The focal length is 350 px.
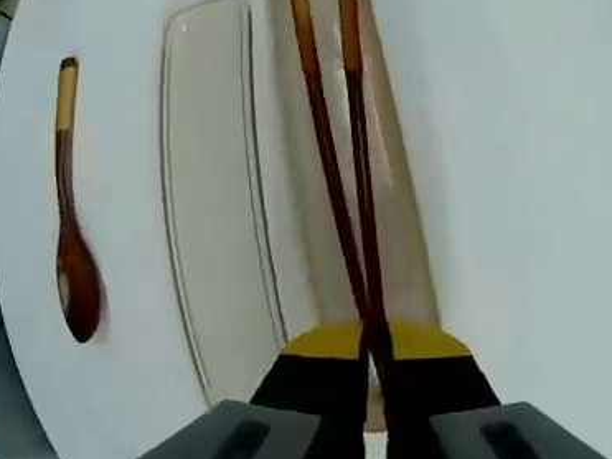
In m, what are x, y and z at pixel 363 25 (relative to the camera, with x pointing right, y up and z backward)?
(0.027, 0.104, -0.156)

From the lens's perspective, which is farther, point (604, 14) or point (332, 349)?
point (604, 14)

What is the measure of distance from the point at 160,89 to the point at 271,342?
0.487ft

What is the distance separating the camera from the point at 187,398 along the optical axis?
0.183m

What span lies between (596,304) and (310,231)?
16.3cm

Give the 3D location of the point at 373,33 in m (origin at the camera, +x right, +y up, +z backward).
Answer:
(0.032, 0.099, -0.155)

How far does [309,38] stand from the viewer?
6.28 inches

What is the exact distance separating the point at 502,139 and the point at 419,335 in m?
0.109

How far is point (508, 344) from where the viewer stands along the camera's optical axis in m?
0.152

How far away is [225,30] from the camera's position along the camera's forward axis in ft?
0.552

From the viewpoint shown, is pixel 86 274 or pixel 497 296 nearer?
pixel 497 296

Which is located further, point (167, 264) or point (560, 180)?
point (167, 264)

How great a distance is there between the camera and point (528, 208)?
147 mm

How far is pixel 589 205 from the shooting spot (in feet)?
0.461

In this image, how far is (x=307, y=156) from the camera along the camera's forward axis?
0.162m

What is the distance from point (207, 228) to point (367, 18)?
136 mm

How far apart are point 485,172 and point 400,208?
0.046 meters

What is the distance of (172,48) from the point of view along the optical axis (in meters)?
0.174

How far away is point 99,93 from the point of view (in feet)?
0.607

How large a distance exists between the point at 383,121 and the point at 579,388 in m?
0.196

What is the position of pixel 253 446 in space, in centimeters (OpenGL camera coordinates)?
(-1.2, -4.3, -5.9)
